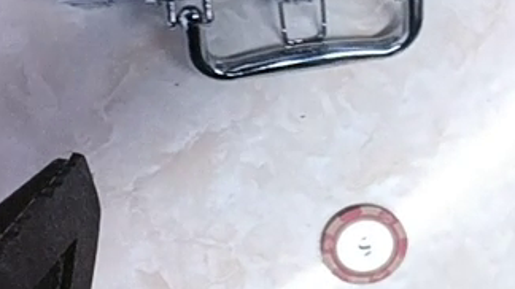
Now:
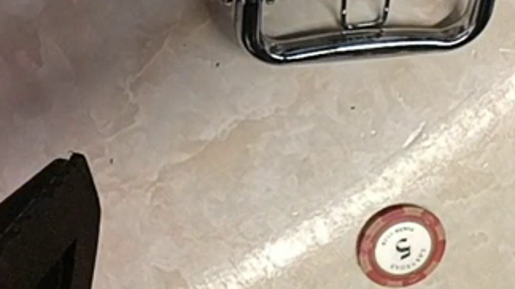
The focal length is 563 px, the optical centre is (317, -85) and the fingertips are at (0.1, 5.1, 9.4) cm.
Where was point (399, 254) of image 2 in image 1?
[362, 252]
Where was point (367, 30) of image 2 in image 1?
[309, 45]
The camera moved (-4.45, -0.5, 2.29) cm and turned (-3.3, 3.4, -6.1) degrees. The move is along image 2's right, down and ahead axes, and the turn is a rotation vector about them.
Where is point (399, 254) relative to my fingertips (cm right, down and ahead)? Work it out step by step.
In image 1: (362, 252)
Lens distortion: too large to triangulate
Depth ≈ 21.2 cm
Right of the camera ≈ 3.5 cm
Down from the camera ≈ 14.7 cm
Offset = (right, down, depth) − fingertips = (3.5, 14.7, 21.2) − (0.1, 5.1, 9.4) = (3.4, 9.6, 11.8) cm
Between the fingers? no
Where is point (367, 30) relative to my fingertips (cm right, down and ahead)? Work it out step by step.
In image 1: (309, 45)
Lens distortion: small
Without the rotation = (309, 45) rotated by (3.3, -3.4, 6.1) degrees = (264, 8)
Parallax in x = 264 − 367 = -103 px
Pixels from centre = 264 − 317 = -53 px
Depth = (focal length × move right − pixels from centre × move ahead) ÷ parallax = (563 × (-4.45) − (-53) × 2.29) ÷ (-103) = (-2505.35 − (-121.37)) ÷ (-103) = -2383.98 ÷ (-103) = 23.1 cm
Right of the camera ≈ 2.1 cm
Down from the camera ≈ 4.9 cm
Offset = (right, down, depth) − fingertips = (2.1, 4.9, 23.1) − (0.1, 5.1, 9.4) = (2.0, -0.2, 13.7) cm
Between the fingers? no
